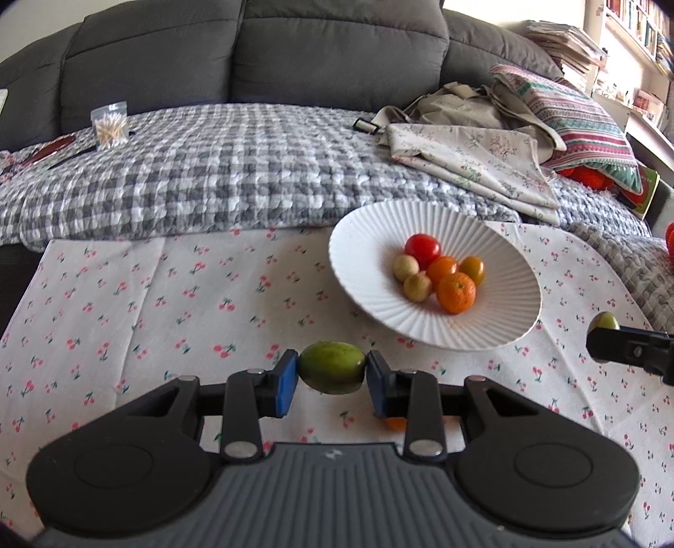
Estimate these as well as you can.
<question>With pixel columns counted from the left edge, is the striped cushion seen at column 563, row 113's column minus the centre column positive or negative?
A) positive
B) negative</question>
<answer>A</answer>
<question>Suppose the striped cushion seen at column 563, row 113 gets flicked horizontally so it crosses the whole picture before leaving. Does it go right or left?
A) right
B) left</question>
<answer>B</answer>
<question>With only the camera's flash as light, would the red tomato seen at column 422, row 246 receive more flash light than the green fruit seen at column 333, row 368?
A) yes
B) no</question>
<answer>B</answer>
